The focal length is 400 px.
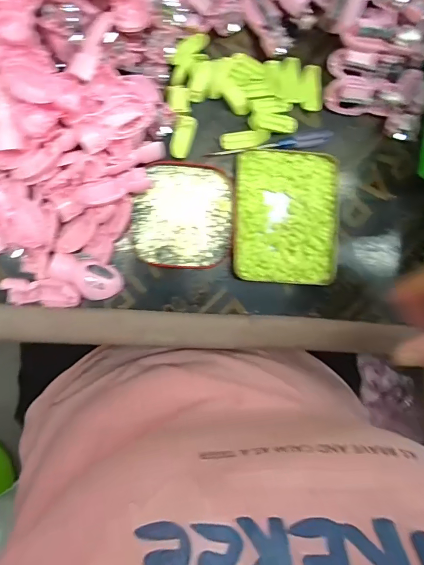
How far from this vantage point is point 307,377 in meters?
0.400

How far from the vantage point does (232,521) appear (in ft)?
0.740

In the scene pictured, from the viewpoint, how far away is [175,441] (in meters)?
0.281

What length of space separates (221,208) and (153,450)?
221 millimetres

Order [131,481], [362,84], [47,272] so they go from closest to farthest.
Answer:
1. [131,481]
2. [47,272]
3. [362,84]

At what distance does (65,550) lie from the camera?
20.8 cm

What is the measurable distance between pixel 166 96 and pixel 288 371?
0.287m

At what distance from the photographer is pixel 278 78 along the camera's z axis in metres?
0.385

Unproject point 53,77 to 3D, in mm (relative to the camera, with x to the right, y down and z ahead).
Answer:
(-134, -175, 308)

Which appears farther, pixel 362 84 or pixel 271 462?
pixel 362 84

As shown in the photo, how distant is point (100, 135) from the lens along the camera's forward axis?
0.327m

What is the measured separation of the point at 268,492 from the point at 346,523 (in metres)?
0.041

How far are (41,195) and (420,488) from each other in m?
0.340

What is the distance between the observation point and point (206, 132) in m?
0.394

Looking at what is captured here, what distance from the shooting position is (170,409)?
1.105 ft

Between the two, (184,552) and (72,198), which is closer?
(184,552)

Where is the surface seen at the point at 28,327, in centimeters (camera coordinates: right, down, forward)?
(-17.0, 4.1, 36.5)

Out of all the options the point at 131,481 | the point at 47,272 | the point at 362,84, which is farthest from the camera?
the point at 362,84

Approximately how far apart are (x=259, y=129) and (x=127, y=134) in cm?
13.0

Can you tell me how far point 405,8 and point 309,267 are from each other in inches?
10.58

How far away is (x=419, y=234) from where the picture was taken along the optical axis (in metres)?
0.431

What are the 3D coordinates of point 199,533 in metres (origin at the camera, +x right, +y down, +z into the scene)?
(-0.008, 0.121, 0.217)

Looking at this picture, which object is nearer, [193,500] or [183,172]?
[193,500]
